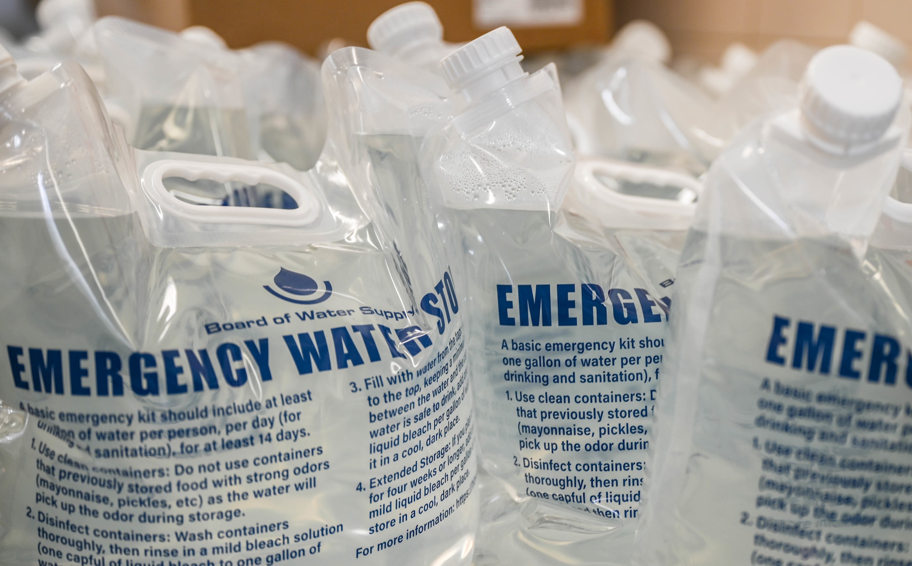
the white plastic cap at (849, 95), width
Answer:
Best guess: 47 mm.
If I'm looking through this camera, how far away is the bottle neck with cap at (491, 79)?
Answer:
567 mm, roughly.
